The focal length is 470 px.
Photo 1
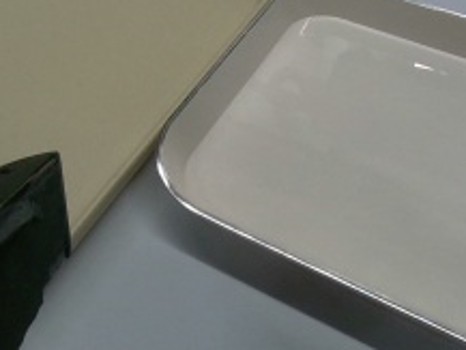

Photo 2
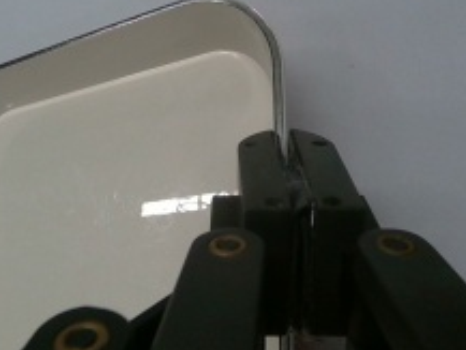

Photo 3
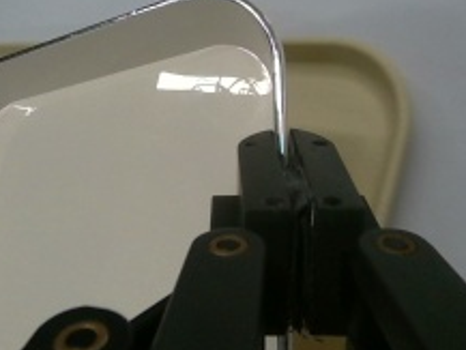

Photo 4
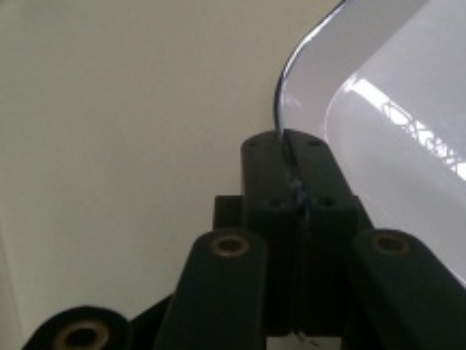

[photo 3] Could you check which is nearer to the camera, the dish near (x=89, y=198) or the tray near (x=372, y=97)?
the tray
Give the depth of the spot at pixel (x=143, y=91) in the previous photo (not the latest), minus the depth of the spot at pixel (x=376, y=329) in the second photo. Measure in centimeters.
12.4cm
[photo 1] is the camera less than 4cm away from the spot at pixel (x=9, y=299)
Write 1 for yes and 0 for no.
0
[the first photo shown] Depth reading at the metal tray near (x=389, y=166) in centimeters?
18.8cm
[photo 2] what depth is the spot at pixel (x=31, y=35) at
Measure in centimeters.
20.6cm
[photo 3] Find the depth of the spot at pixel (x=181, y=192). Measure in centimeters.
17.2cm
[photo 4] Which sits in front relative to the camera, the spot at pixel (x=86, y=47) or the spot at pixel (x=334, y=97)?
the spot at pixel (x=334, y=97)
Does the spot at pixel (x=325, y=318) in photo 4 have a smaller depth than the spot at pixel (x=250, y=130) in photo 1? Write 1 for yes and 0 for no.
1
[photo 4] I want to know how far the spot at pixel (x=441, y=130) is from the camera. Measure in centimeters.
11.6cm
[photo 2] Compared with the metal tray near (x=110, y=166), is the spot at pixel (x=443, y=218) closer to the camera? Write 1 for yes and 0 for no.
1
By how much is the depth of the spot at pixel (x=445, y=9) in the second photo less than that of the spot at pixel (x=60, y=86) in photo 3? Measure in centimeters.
8.7cm
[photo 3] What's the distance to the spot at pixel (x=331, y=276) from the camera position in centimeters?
8.0cm
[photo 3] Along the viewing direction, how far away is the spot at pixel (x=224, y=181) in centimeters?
16.5cm
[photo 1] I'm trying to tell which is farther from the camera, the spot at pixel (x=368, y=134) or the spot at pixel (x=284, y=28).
the spot at pixel (x=284, y=28)
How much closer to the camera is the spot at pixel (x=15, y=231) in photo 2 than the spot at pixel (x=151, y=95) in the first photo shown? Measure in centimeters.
3.2cm
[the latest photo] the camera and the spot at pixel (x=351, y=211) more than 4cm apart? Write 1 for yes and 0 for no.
1
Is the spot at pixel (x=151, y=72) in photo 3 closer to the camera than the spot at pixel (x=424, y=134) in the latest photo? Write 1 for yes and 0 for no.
0
